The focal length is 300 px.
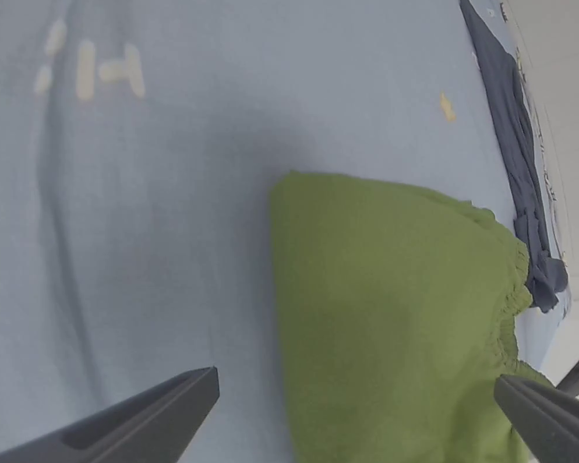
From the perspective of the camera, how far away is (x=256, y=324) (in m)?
0.140

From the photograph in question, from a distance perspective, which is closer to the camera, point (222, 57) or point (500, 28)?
point (222, 57)

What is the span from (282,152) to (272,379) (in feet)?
0.381

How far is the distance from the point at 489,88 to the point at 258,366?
21.45 inches

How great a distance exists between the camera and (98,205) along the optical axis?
10.9 cm

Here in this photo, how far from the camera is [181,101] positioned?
0.433 ft

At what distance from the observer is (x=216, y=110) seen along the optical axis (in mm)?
142

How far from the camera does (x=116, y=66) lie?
0.380 ft

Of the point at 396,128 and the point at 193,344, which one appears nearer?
the point at 193,344

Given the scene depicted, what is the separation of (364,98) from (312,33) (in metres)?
0.061

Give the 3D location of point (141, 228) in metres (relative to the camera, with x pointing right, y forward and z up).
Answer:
(-0.059, 0.118, 0.001)

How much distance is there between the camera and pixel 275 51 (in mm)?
166

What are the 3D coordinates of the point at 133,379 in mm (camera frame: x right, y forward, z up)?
(-63, 107, -56)

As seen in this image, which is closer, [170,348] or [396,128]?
[170,348]

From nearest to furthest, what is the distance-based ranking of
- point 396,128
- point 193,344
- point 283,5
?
point 193,344 → point 283,5 → point 396,128

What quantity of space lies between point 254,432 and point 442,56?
426mm

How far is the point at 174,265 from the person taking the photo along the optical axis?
123mm

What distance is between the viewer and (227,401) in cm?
12.6

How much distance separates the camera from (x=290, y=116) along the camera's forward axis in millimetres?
167

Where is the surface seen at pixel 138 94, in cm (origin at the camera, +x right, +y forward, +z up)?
(-6.7, 12.1, 5.8)

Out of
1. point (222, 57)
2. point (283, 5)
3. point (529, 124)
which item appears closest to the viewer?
point (222, 57)

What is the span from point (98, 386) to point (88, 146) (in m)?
0.090

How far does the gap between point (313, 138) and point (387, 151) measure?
0.239 ft
